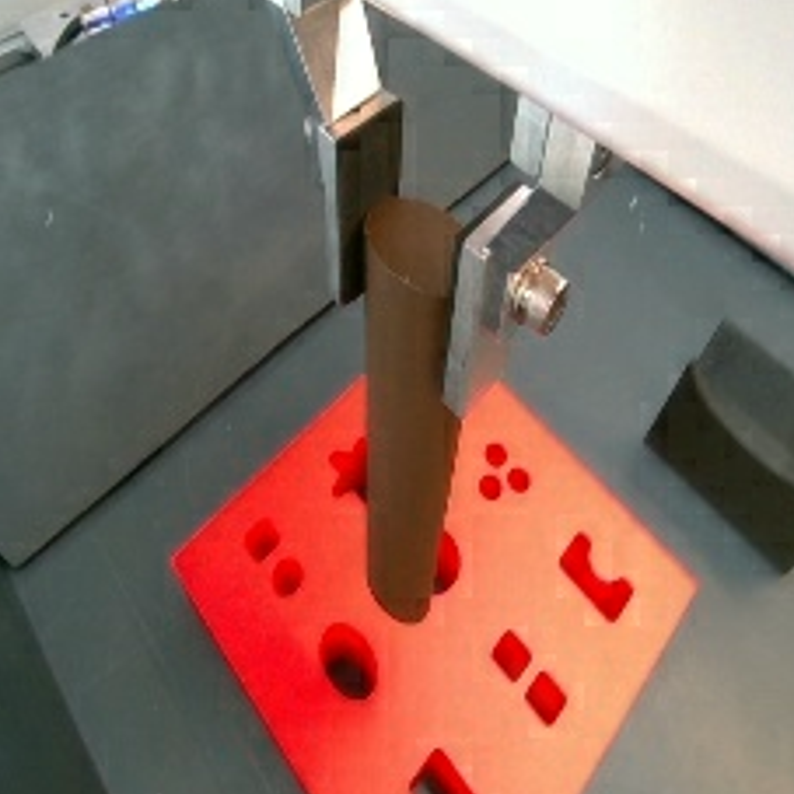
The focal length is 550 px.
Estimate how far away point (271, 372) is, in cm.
45.7
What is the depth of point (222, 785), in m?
0.324
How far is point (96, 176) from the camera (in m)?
0.376
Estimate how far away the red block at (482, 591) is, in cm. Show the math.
True span ~ 23.1 cm
Opposite edges: (294, 767), (599, 484)
Apparent span = sqrt((599 - 294)**2 + (767 - 484)**2) = 416 px
Distance = focal length * true span / apparent span = 550 * 23.1 / 416 = 30.5 cm
